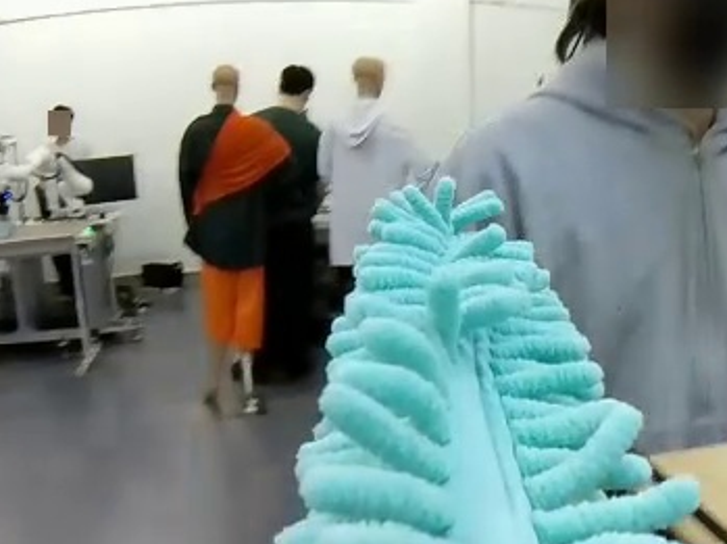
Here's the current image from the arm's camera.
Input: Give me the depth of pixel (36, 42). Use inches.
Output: Approximately 213.5 in
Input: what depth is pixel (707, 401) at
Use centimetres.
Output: Approximately 69.2 cm
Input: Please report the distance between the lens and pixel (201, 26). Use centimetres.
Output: Approximately 571.0 cm
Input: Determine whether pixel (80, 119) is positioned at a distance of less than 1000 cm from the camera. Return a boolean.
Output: True
